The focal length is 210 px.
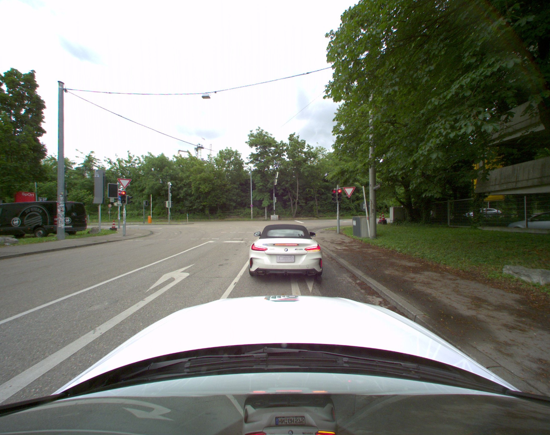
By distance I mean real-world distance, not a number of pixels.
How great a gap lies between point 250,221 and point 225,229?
49.7ft

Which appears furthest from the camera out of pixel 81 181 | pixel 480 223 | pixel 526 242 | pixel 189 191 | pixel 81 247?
pixel 81 181

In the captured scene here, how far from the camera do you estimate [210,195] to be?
127 ft

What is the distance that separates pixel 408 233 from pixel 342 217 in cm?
2791

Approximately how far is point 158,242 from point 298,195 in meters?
31.0

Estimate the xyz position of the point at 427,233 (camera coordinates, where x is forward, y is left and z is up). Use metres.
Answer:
(11.08, -8.21, -0.83)

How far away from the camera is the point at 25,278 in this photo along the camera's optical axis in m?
5.35

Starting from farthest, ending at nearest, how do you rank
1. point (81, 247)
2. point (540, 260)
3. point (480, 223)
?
point (480, 223)
point (81, 247)
point (540, 260)

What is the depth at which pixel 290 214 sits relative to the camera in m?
41.3

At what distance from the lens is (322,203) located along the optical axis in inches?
1614

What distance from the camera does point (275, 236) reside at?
5399 mm

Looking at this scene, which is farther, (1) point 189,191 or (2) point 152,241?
(1) point 189,191

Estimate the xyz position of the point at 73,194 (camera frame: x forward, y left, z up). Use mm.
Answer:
(40651, 38625, 4301)

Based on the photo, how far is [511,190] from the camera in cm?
1061

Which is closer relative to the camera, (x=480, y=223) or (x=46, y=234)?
(x=480, y=223)

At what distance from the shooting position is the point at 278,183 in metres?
41.6

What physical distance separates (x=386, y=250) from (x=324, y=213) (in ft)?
111

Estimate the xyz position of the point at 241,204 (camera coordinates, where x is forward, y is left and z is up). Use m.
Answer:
(44.75, 7.09, 2.80)

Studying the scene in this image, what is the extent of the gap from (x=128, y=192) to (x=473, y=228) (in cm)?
5406

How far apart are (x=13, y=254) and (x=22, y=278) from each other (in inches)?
178

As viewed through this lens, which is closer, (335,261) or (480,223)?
(335,261)

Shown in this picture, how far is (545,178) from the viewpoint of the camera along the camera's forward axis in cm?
904

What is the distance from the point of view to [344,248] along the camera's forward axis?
8.77 m
